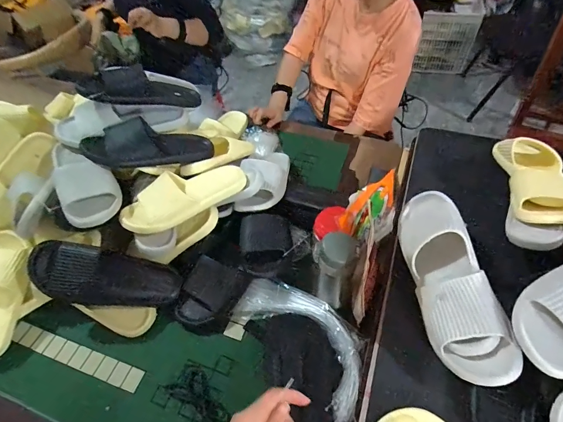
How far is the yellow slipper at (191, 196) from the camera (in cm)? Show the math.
Opposite edges: (122, 225), (236, 166)
Actual size parallel to the image plane: about 27.4 cm
Apparent size = sqrt((236 - 122)^2 + (225 - 166)^2) = 128 px
Focal length: about 340 px
Depth = focal length * actual size / apparent size = 340 * 27.4 / 128 = 72.8 cm
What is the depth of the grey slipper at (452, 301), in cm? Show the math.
Opposite edges: (412, 197), (498, 386)
Actual size parallel to the image plane: about 34.3 cm
Apparent size = sqrt((498 - 412)^2 + (386 - 197)^2) = 208 px
Depth = focal length * actual size / apparent size = 340 * 34.3 / 208 = 56.1 cm
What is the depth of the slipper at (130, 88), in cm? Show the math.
Opposite edges: (75, 87), (199, 92)
Actual size parallel to the image plane: about 28.7 cm
Apparent size = sqrt((199 - 75)^2 + (92 - 87)^2) = 124 px
Depth = focal length * actual size / apparent size = 340 * 28.7 / 124 = 78.7 cm
